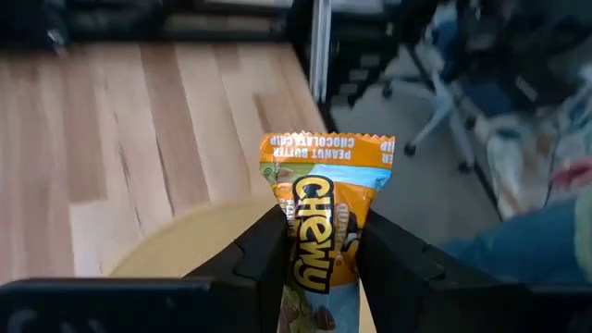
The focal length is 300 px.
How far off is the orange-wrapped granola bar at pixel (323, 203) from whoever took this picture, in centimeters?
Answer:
9.0 cm
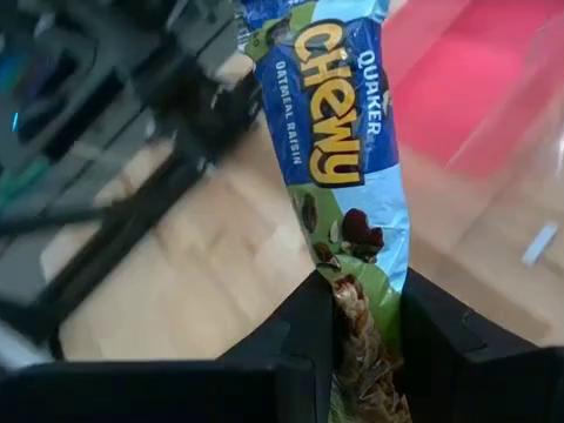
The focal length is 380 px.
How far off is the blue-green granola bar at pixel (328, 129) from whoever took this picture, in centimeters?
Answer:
8.1 cm
